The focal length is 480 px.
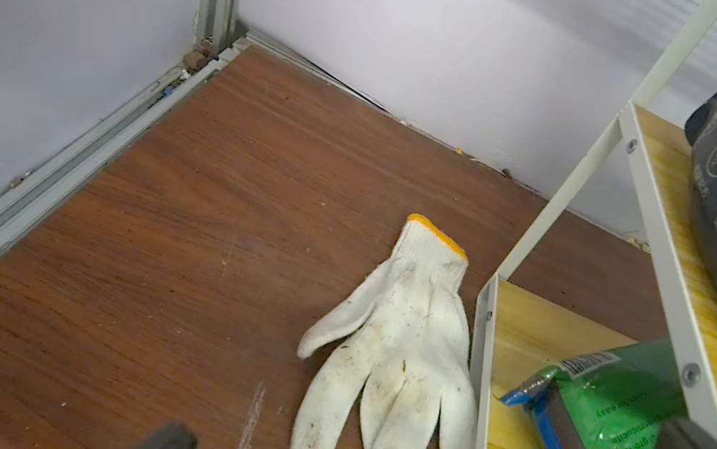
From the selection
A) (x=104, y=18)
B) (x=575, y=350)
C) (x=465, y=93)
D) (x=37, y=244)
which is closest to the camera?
(x=37, y=244)

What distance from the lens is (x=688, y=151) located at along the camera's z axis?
24.9cm

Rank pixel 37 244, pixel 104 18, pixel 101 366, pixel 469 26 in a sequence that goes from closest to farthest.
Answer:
pixel 101 366 < pixel 37 244 < pixel 104 18 < pixel 469 26

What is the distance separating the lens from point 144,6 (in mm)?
443

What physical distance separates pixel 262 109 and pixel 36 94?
17.4 cm

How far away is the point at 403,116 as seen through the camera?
55.9 centimetres

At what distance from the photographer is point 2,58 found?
33.5 centimetres

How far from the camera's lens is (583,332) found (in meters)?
0.377

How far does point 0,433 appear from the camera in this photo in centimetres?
27.4

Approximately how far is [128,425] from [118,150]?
0.202 meters

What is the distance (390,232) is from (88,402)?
23.8 centimetres

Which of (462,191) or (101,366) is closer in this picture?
(101,366)

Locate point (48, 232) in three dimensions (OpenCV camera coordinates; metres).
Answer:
(-0.197, 0.002, 0.340)

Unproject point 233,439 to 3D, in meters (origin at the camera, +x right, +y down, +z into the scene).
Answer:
(-0.069, 0.113, 0.300)

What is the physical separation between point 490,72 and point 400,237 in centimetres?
21.3

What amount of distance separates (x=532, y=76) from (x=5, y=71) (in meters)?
0.444

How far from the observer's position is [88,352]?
1.003ft

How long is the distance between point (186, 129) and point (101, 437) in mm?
234

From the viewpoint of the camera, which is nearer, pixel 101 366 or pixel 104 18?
pixel 101 366

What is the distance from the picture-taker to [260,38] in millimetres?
560

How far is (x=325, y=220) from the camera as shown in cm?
41.6

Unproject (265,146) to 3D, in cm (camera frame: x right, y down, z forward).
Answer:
(-8.2, -6.9, 44.8)

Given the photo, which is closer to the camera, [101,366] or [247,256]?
[101,366]
